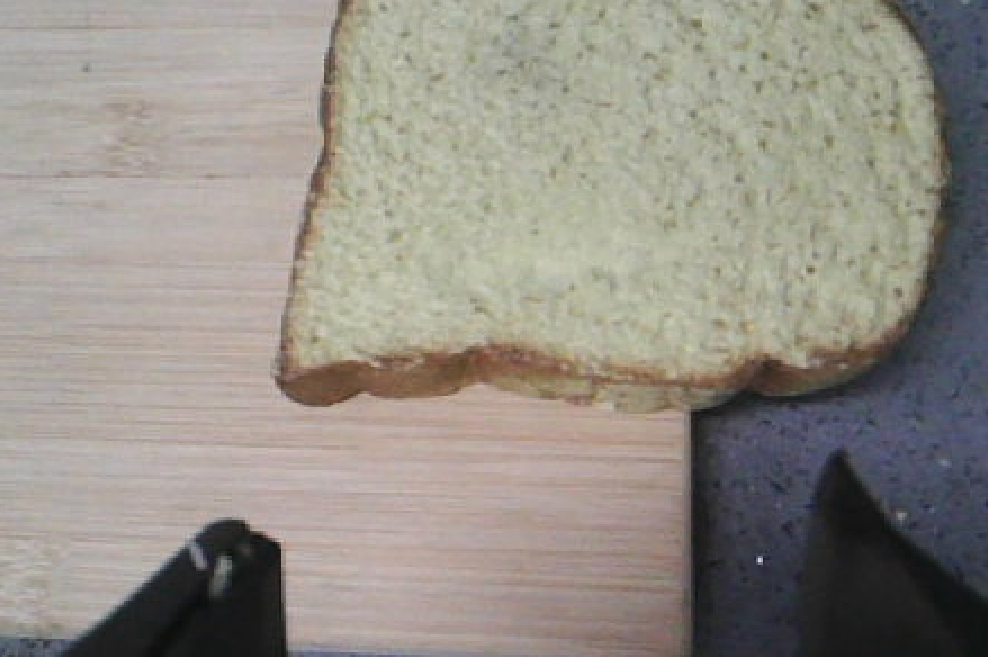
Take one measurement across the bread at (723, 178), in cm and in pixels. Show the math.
Physical span ≈ 13.8 cm
Opposite edges: (317, 172), (945, 182)
Span in the image = √((945 − 317)² + (182 − 172)²) = 628 px
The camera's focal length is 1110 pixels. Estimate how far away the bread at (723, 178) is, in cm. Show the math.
Distance = focal length × physical span ÷ span in the image = 1110 × 13.8 ÷ 628 = 24.4 cm
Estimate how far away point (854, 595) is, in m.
0.099
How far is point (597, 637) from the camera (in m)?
0.223
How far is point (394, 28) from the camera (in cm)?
26.7
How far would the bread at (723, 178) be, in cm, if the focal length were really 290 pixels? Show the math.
Distance = focal length × physical span ÷ span in the image = 290 × 13.8 ÷ 628 = 6.4 cm
